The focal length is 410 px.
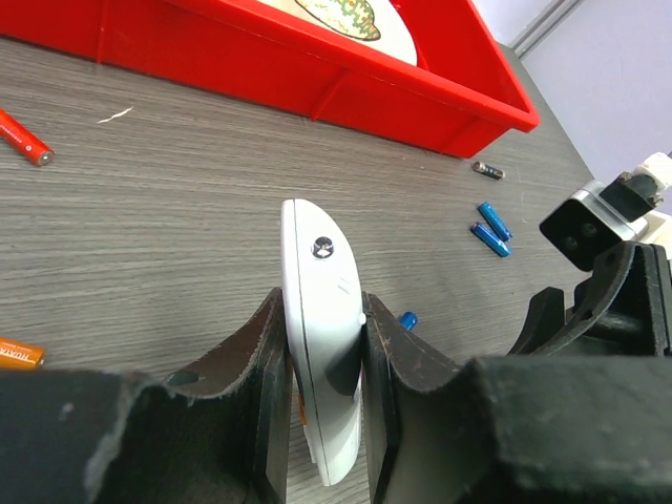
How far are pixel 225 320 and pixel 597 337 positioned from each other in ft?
0.565

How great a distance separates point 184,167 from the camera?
0.798ft

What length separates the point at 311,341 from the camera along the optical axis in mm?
95

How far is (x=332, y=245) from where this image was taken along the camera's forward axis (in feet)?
0.330

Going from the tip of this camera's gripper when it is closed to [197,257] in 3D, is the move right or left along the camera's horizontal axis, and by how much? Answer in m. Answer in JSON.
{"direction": "left", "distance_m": 0.071}

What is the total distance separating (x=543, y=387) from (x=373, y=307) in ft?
0.323

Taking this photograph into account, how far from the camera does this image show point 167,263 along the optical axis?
0.210m

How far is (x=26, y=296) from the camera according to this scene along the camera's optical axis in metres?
0.170

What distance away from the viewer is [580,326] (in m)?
0.170

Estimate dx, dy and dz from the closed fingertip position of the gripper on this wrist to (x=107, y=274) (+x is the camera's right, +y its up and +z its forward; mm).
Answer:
(-104, 9, 42)

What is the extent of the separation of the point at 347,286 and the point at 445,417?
0.056m

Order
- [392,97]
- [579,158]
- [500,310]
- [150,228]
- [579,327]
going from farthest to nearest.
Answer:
[579,158] → [500,310] → [392,97] → [150,228] → [579,327]

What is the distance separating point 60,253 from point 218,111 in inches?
5.63

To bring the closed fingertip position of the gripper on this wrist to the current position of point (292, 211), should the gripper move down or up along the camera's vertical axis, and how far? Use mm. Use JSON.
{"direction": "up", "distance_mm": 29}

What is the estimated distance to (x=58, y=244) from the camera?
0.612ft

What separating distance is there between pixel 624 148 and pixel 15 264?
76.3cm

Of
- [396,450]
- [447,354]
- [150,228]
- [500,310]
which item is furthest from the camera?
[500,310]

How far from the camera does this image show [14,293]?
0.552 feet

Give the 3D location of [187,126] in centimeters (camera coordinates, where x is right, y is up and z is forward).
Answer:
(-9.5, 8.1, 26.0)

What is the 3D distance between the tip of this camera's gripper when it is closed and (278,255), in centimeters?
10.6

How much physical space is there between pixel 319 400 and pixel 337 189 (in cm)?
21.5

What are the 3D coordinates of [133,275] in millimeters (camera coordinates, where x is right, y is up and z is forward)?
(-98, -10, 197)

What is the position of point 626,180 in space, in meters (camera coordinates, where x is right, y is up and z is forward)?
(0.154, 0.040, 0.217)

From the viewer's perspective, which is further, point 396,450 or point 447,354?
point 447,354

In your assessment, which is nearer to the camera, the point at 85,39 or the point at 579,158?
the point at 85,39

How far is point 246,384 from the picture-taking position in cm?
7.0

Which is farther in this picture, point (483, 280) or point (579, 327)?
point (483, 280)
